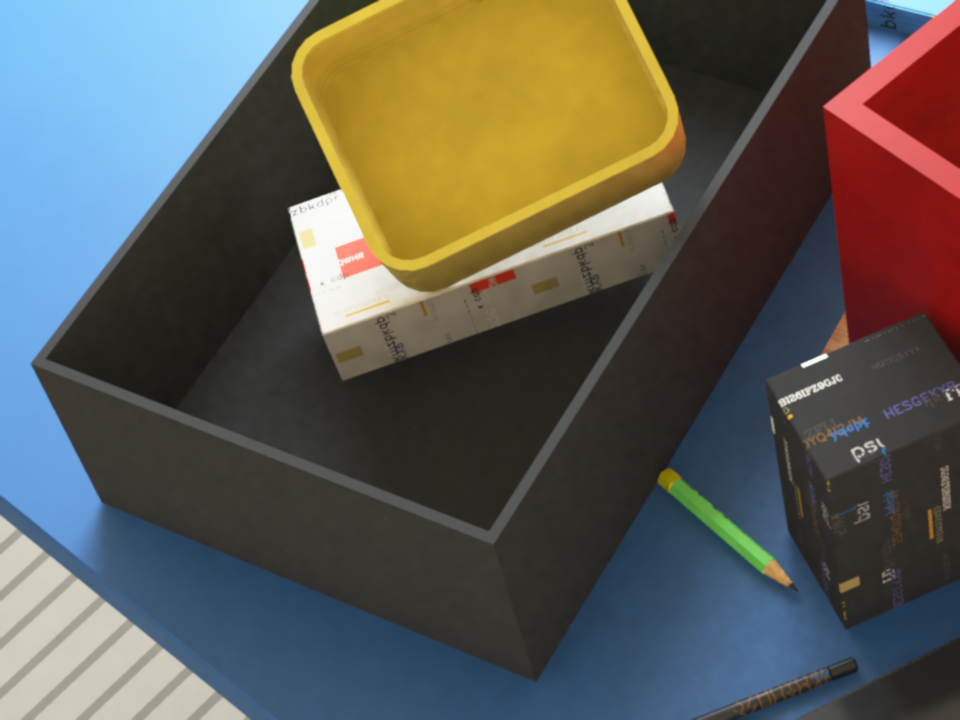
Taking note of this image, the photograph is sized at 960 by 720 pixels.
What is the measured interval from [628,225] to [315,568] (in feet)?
0.75

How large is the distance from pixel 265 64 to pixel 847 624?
0.41 meters

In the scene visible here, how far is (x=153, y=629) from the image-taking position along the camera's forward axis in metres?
1.33

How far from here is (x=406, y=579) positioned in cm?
125.1

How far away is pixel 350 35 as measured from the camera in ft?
4.24

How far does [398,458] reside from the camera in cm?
135.6

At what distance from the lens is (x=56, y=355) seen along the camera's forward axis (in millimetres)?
1290

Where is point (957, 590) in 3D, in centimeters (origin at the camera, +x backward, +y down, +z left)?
(-125.6, 10.8, -22.5)

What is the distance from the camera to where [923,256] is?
117.3 cm

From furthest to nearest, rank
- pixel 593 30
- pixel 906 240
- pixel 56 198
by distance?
pixel 56 198 > pixel 593 30 > pixel 906 240

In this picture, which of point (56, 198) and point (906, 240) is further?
point (56, 198)

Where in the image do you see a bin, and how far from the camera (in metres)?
(485, 124), 1.322 metres

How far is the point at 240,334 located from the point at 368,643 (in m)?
0.21

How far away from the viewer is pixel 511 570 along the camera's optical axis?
1.20 metres

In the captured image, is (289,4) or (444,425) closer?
(444,425)

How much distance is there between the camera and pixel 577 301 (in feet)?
4.58

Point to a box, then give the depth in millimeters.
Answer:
(873, 467), 1162 millimeters

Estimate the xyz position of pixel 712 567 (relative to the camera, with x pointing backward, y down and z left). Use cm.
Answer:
(-128.8, 10.0, -11.2)

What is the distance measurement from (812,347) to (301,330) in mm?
271
